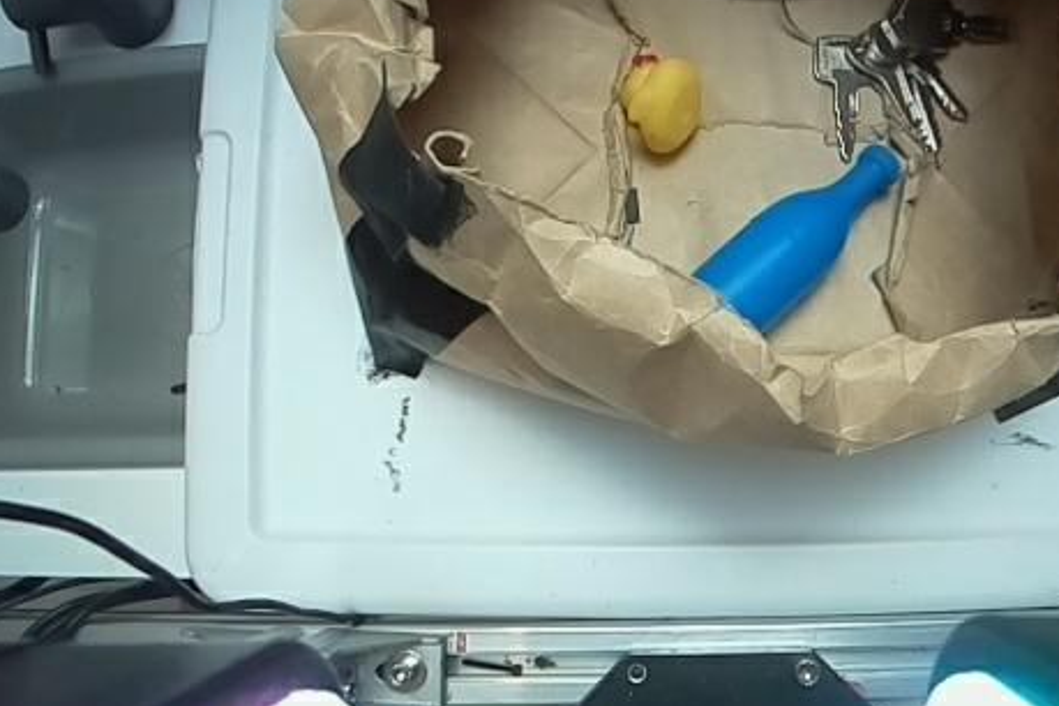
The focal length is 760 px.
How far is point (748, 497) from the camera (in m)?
0.282
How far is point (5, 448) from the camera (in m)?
0.292
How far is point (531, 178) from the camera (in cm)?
29.5
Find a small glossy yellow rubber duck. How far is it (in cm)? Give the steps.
Pixel: (658, 93)
Edges: (659, 61), (659, 153)
Span in the image = 153 − 61 = 92 px
True span ≈ 3.3 cm
Distance from the camera = focal length × true span ÷ span in the image = 760 × 3.3 ÷ 92 = 27.3 cm
